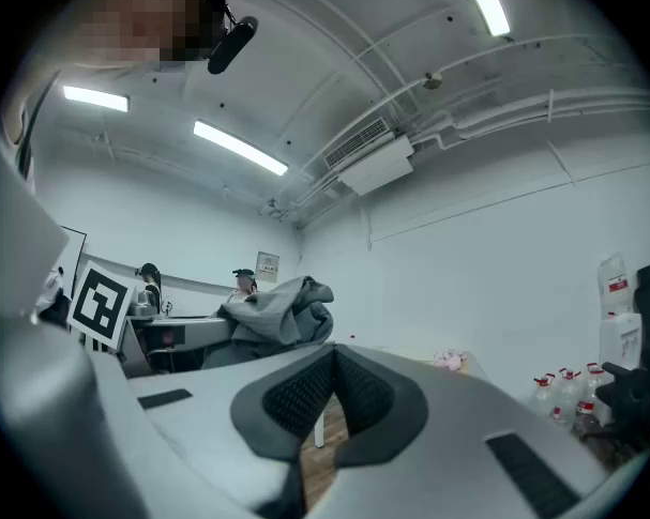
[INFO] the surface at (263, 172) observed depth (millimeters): 2623
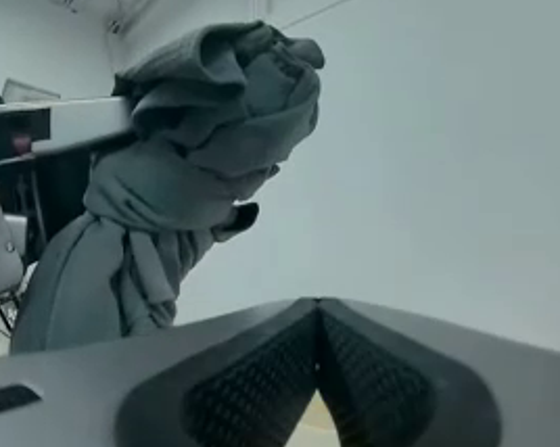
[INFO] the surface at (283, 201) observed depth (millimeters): 1366
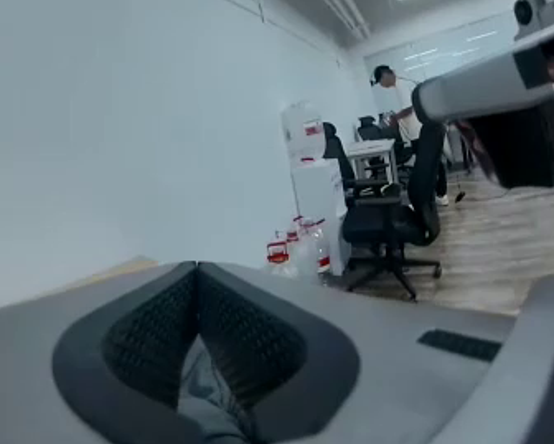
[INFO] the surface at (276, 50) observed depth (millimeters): 1933
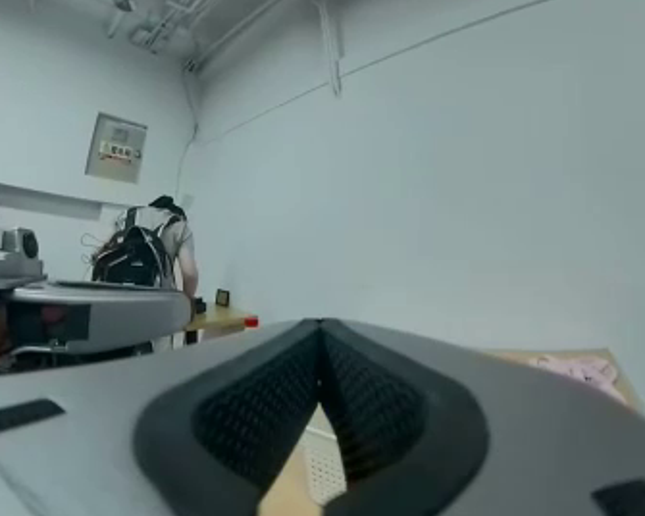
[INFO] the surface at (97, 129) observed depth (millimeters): 1983
